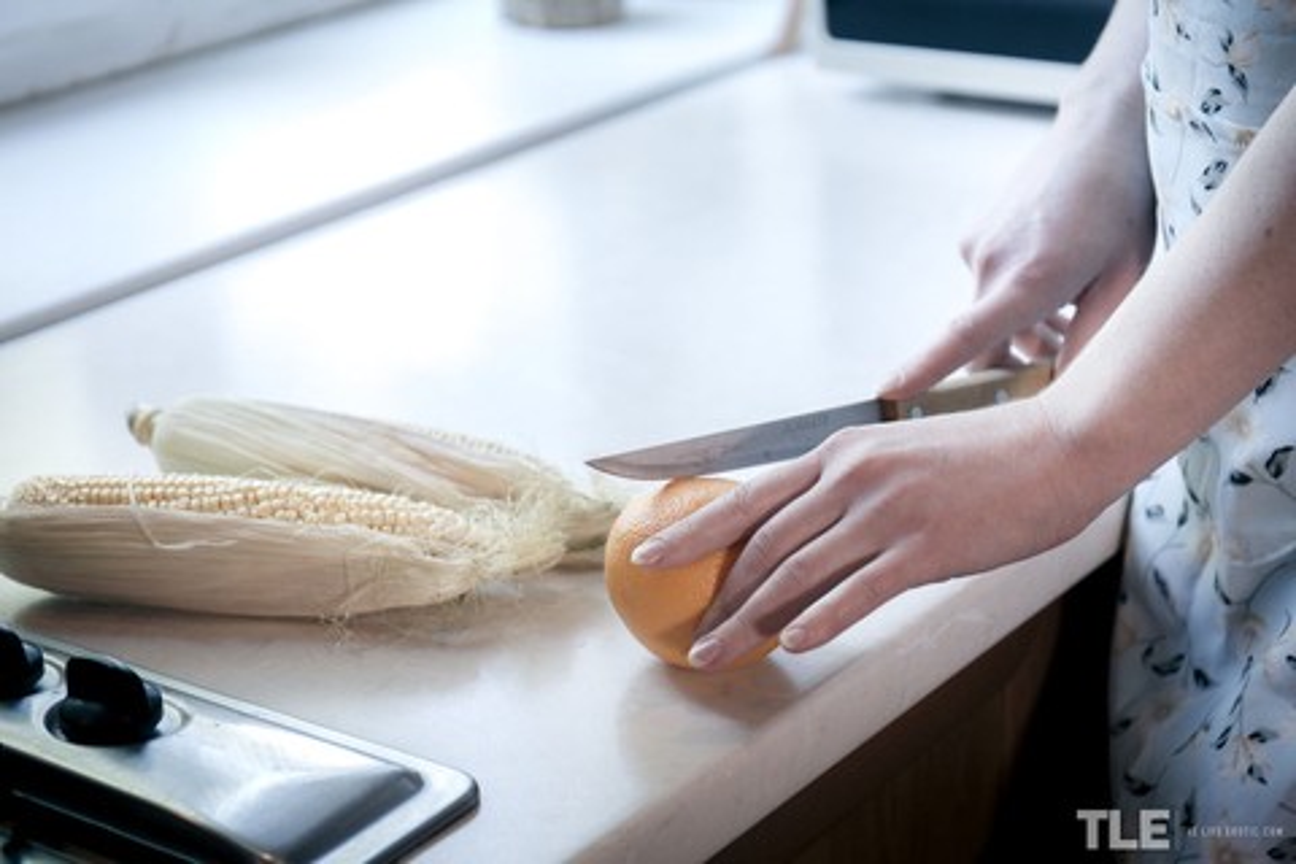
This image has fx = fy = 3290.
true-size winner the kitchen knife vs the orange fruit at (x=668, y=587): The kitchen knife
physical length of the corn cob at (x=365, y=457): 0.22 meters
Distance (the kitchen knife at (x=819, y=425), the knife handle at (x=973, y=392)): 0.10 meters
